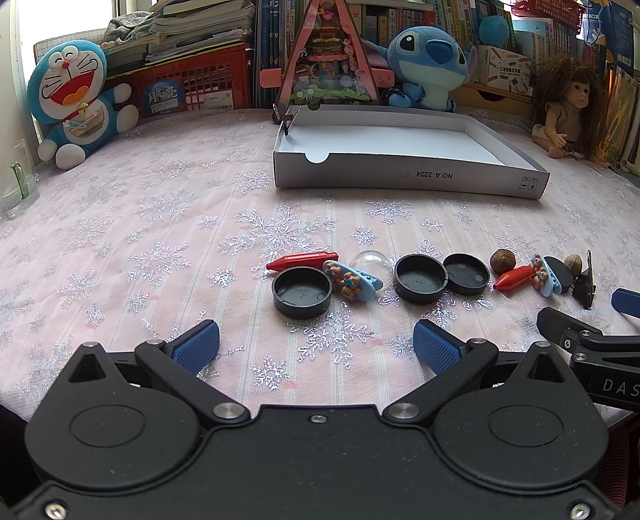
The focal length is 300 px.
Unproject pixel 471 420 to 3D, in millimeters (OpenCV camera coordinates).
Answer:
(34, 37, 51)

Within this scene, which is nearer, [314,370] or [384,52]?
[314,370]

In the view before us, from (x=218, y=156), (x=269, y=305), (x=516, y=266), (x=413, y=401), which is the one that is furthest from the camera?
(x=218, y=156)

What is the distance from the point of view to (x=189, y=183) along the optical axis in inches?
11.28

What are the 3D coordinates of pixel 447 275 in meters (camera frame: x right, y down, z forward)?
(0.080, 0.014, 0.173)

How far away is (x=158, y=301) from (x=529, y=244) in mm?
289

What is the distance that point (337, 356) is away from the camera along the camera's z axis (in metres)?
0.142

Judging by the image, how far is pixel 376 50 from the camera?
0.441 meters

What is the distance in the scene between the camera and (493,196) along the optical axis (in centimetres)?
27.0

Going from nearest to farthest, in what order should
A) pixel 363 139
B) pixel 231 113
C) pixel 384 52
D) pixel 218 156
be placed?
pixel 218 156, pixel 363 139, pixel 384 52, pixel 231 113

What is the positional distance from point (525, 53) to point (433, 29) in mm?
310

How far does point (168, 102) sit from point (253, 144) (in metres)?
0.314

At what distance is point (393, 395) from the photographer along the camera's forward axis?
12.5cm

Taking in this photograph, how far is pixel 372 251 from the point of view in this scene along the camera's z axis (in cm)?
20.2

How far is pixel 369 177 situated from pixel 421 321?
16.0 centimetres

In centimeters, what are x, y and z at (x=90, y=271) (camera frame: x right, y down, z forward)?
(-17.7, 1.5, 18.2)

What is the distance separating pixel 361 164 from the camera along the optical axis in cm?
25.2

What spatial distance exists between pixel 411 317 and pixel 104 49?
0.674m

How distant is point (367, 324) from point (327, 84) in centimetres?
41.7

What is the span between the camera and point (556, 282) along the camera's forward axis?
16.0 centimetres

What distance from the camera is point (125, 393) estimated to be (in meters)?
0.056

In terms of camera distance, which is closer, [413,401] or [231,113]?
[413,401]

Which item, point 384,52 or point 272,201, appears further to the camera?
point 384,52
